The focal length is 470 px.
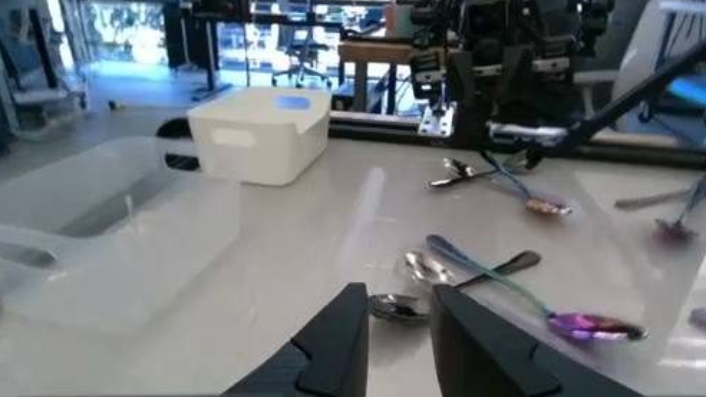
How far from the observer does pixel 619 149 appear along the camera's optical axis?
0.678m

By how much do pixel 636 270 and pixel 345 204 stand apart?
0.992 feet

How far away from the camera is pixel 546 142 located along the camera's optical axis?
2.294ft

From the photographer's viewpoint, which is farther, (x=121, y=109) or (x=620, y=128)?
(x=121, y=109)

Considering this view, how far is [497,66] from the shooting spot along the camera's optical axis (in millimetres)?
543

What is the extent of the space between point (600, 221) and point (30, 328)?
0.544 meters

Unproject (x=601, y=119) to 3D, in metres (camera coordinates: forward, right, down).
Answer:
(0.653, 0.350, -0.110)

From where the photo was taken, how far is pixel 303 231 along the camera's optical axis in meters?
0.483

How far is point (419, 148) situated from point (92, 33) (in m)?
4.623

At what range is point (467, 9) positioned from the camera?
526 millimetres

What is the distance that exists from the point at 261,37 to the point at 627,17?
2.964 m

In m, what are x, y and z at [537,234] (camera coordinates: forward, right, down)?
(0.479, 0.192, 0.038)

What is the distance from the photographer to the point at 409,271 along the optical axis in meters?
0.415

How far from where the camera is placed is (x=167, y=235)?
0.352 meters

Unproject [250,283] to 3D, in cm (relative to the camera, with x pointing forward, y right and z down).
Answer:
(39.6, -8.8, 7.3)

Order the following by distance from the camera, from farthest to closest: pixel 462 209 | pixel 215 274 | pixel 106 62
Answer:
1. pixel 106 62
2. pixel 462 209
3. pixel 215 274

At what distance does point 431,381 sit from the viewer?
0.294 m

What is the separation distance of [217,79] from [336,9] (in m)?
1.334

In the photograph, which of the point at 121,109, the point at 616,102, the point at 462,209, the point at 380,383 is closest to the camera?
the point at 380,383

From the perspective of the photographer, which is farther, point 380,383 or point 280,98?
point 280,98

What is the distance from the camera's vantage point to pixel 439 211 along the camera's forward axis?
53.0cm

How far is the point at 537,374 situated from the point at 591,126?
2.274ft
